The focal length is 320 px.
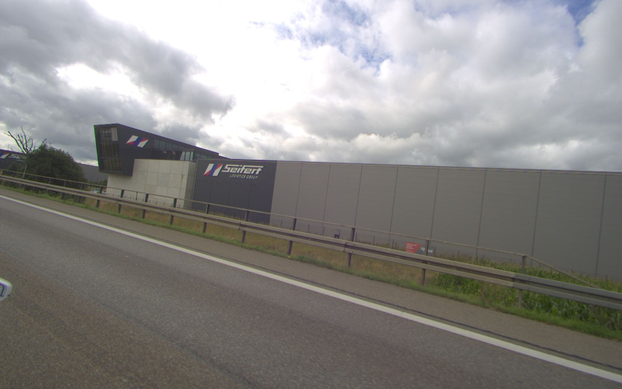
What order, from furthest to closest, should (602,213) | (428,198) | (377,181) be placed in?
(377,181), (428,198), (602,213)

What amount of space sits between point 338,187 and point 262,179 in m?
21.0

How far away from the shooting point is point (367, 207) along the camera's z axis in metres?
63.1

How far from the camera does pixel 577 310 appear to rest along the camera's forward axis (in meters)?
10.9

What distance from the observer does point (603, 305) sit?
237 inches

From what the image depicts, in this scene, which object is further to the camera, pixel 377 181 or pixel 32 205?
pixel 377 181

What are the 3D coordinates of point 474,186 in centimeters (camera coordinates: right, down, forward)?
(2698, -265, 5316)

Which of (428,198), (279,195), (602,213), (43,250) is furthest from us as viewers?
(279,195)

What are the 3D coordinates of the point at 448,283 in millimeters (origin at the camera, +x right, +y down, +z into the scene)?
(9249, 5220, 21653)

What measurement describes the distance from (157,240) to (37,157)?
90.0 ft

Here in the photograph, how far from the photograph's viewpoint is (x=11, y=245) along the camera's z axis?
6.01 m

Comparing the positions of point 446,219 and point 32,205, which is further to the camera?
point 446,219

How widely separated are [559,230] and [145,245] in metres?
56.0

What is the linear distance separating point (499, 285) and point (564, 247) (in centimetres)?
5080

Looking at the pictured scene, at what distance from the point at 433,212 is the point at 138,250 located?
55.2 m

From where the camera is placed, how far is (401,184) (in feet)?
196

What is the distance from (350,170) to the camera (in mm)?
65774

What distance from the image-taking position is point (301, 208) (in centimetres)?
7145

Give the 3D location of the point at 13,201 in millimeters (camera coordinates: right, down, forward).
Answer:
(-12378, -59, 13235)

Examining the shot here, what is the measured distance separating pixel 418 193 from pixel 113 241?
5581 centimetres

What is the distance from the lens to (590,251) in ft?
146

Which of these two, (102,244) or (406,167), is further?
(406,167)

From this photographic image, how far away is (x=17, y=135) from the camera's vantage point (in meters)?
28.0
